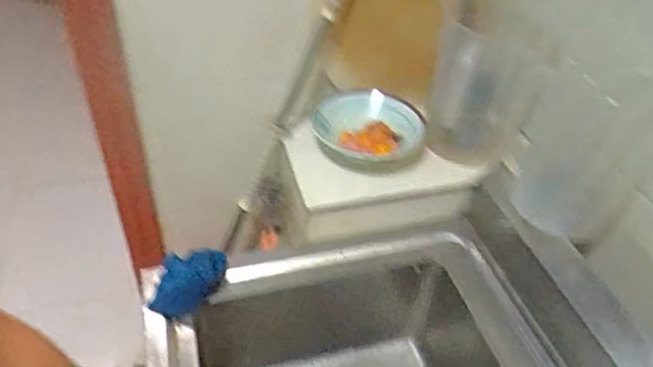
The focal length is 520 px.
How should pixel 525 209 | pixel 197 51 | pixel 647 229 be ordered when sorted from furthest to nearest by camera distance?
pixel 197 51, pixel 525 209, pixel 647 229

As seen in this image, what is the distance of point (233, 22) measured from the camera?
36.95 inches

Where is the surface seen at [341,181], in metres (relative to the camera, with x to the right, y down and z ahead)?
(0.028, -0.004, 0.965)

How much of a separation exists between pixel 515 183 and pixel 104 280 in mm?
838

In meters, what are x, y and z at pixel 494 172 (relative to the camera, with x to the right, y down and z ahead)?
(0.286, -0.019, 0.887)

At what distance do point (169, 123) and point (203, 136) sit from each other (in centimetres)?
9.0

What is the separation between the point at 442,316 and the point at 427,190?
9.15 inches

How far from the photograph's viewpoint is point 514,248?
0.821 m

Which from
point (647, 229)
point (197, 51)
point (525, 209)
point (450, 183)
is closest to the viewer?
point (647, 229)

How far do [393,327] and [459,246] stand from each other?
22.1 centimetres

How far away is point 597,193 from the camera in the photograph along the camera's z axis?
75.7 cm

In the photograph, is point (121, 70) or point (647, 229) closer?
point (647, 229)

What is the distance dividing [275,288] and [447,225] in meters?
0.313

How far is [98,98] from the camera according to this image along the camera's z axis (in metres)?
0.904

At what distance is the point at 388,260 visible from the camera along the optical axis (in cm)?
87.8

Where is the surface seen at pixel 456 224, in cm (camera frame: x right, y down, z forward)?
(22.3, 7.0, 89.4)

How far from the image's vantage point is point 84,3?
0.813 meters

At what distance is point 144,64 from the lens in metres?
1.110

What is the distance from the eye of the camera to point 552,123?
78.0 cm

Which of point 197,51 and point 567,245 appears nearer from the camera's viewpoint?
point 567,245

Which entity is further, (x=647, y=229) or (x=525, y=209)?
(x=525, y=209)

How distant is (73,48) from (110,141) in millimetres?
171

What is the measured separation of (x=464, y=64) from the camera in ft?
2.806
